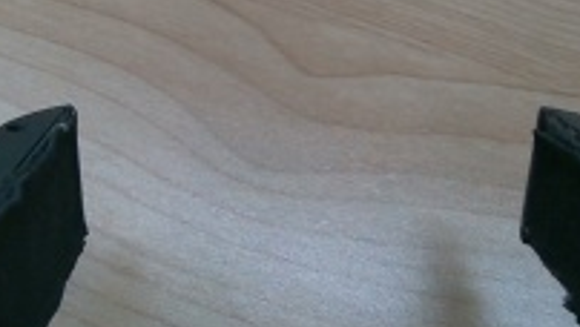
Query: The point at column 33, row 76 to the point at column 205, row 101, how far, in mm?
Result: approx. 39 millimeters
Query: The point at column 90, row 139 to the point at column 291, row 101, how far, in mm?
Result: approx. 44 millimeters
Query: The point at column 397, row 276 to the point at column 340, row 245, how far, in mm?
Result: approx. 12 millimeters
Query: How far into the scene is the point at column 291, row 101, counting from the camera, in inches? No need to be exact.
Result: approx. 5 inches
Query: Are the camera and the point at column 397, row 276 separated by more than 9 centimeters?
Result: yes
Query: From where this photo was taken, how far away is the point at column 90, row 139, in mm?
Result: approx. 129 millimeters
